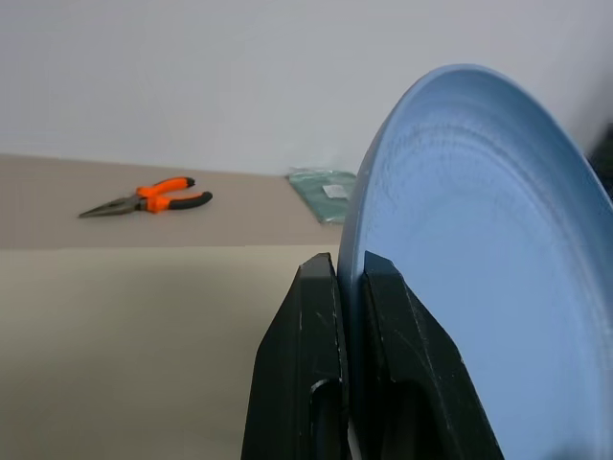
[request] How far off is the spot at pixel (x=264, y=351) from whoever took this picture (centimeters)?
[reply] It's 6.7 cm away.
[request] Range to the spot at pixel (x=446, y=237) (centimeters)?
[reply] 14.9 cm, roughly.
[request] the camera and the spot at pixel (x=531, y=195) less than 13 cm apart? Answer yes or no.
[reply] no
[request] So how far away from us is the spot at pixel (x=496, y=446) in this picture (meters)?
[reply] Somewhere near 0.056 m.
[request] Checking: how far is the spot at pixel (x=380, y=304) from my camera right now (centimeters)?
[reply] It's roughly 7.1 cm from the lens.
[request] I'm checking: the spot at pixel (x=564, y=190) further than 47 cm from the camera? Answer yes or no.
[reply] no
